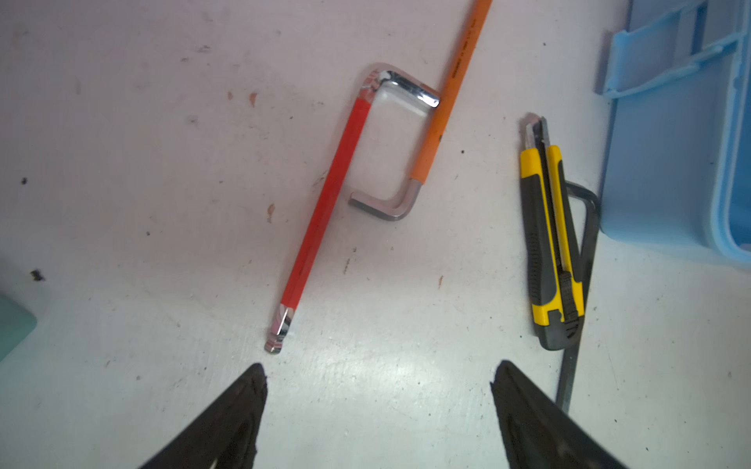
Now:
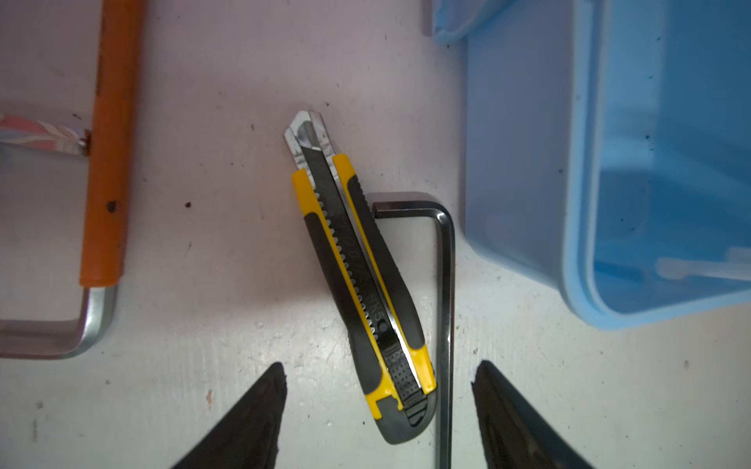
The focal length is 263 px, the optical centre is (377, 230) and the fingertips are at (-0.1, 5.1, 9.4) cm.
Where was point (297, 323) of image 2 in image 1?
[498, 247]
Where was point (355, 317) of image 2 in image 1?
[547, 244]
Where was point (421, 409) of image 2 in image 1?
[573, 326]
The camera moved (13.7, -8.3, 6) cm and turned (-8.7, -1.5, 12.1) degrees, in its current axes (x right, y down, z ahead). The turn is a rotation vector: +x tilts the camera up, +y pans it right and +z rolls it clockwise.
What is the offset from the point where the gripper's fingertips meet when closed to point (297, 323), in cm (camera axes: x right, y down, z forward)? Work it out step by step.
In image 1: (498, 247)
Lens distortion: small
Corrected for the turn = (498, 247) rotated by (8.7, 1.5, -12.1) degrees = (504, 180)
Disparity in x = 504 - 297 = 207 px
Pixels from centre = 504 - 377 = 127 px
Depth = (focal length * move right - pixels from centre * move ahead) / disparity = (263 * 13.7 - 127 * 6) / 207 = (3603.1 - 762) / 207 = 2841.1 / 207 = 13.7 cm
Right of the camera ≈ -4.2 cm
Down from the camera ≈ 4.5 cm
Offset = (right, down, depth) - fingertips = (-4.2, 4.5, 13.7) - (-0.1, 5.1, 9.4) = (-4.1, -0.6, 4.3) cm
Is that point where the fingertips would close? no
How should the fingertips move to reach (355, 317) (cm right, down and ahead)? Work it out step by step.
In image 1: (547, 244)
Lens distortion: small
Corrected for the turn = (547, 244) rotated by (8.7, 1.5, -12.1) degrees = (554, 166)
Disparity in x = 554 - 355 = 199 px
Pixels from centre = 554 - 377 = 177 px
Depth = (focal length * move right - pixels from centre * move ahead) / disparity = (263 * 13.7 - 177 * 6) / 199 = (3603.1 - 1062) / 199 = 2541.1 / 199 = 12.8 cm
Right of the camera ≈ -1.1 cm
Down from the camera ≈ 3.9 cm
Offset = (right, down, depth) - fingertips = (-1.1, 3.9, 12.8) - (-0.1, 5.1, 9.4) = (-1.0, -1.2, 3.4) cm
Is that point where the fingertips would close? no
